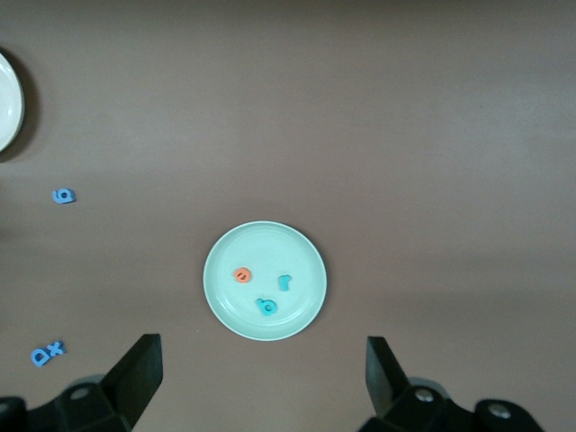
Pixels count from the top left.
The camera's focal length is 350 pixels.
would 700 millimetres of forward travel leave the gripper short of the blue plate at pixel 273,306
(Y/N)
N

